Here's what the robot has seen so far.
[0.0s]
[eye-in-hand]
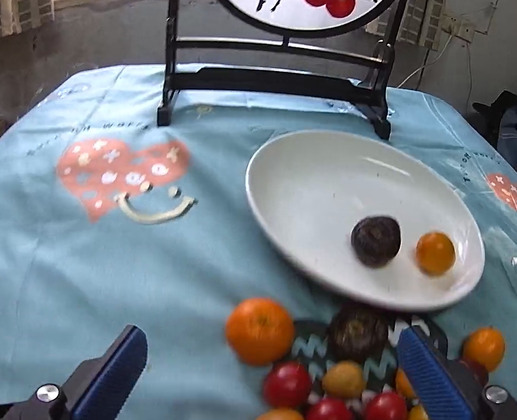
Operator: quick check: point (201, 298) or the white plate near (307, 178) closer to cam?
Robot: point (201, 298)
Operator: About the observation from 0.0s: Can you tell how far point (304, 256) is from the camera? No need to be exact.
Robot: 26 centimetres
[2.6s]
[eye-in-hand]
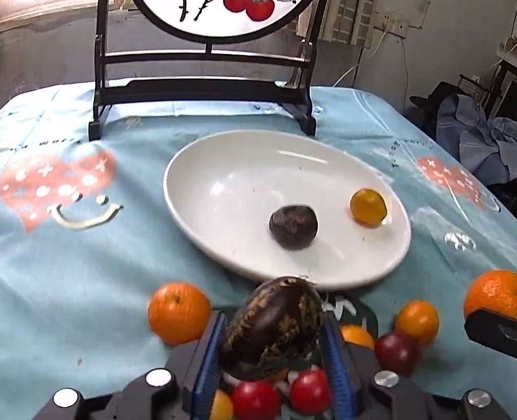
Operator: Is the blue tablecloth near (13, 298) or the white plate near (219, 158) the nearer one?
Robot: the blue tablecloth
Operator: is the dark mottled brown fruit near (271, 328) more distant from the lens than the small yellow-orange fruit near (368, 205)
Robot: no
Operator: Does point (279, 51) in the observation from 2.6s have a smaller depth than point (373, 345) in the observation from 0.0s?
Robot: no
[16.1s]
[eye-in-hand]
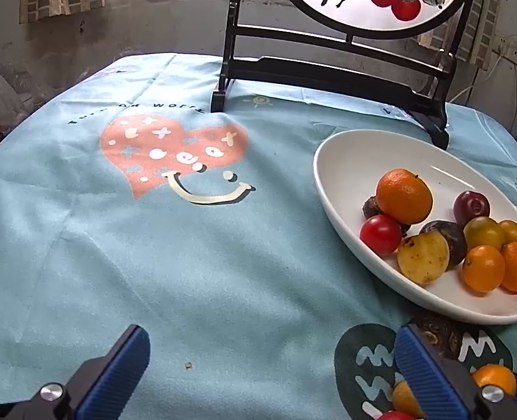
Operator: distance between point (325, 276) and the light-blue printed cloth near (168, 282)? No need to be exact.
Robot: 11 centimetres
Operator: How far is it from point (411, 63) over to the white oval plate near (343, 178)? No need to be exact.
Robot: 28 centimetres
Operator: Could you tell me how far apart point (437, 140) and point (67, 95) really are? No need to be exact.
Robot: 58 centimetres
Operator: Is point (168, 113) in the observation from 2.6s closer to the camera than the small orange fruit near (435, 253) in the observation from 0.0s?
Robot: no
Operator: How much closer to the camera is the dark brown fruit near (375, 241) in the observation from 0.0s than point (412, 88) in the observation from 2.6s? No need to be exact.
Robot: 102 centimetres
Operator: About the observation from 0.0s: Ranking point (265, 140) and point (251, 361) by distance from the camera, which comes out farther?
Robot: point (265, 140)
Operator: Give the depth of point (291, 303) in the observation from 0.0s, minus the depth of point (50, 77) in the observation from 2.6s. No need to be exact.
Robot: -65 centimetres
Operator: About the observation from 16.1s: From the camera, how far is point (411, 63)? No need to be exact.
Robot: 42 centimetres
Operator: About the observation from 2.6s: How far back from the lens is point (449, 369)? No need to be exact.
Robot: 21 centimetres
